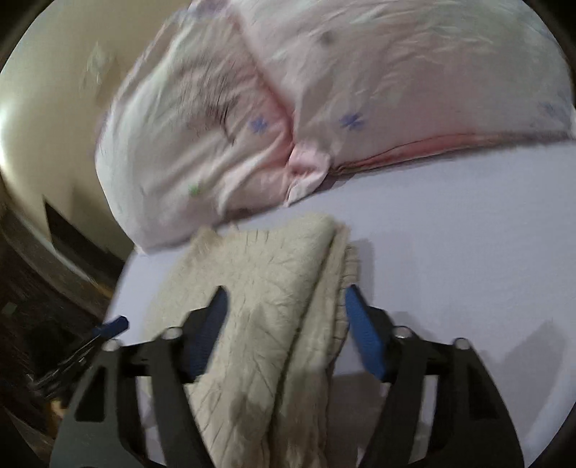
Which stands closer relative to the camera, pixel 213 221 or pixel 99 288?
pixel 213 221

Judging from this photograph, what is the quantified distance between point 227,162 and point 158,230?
23.1cm

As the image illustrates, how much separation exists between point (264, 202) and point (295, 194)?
46mm

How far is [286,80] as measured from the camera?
0.19 m

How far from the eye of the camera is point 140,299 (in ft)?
1.33

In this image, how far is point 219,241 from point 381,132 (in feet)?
0.80

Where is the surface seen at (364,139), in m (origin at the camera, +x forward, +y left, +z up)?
(0.202, -0.080, 0.101)

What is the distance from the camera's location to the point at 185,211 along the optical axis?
0.33 meters

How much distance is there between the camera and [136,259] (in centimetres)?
58.5

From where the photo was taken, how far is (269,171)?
0.27 m

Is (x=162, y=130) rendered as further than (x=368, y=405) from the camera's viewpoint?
Yes

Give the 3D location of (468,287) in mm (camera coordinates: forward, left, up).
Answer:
(119, -134, -37)

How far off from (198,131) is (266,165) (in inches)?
4.02

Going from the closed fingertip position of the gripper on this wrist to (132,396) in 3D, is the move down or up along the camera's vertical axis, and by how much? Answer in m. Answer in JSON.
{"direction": "down", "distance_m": 0.025}

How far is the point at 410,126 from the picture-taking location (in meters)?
0.17

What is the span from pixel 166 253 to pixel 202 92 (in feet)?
1.13

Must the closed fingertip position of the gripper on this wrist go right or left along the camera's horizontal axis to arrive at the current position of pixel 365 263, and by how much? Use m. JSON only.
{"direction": "right", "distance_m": 0.068}

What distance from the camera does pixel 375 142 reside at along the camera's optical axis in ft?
0.66

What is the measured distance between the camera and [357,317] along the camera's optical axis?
9.5cm

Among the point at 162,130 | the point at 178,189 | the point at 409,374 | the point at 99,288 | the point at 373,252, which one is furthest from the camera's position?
the point at 99,288

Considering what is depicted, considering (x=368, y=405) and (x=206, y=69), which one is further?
(x=206, y=69)

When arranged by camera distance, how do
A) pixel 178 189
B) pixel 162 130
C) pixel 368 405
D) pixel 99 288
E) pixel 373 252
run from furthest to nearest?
1. pixel 99 288
2. pixel 178 189
3. pixel 162 130
4. pixel 373 252
5. pixel 368 405

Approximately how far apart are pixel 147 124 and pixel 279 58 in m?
0.21

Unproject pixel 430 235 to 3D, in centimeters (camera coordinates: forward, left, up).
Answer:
(16.0, -12.2, 0.2)

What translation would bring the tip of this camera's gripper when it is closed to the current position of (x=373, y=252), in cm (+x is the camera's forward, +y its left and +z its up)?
(5.5, -7.5, 2.3)

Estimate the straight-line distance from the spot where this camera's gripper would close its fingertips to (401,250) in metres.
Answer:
0.11

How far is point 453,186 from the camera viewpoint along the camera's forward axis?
16.5cm
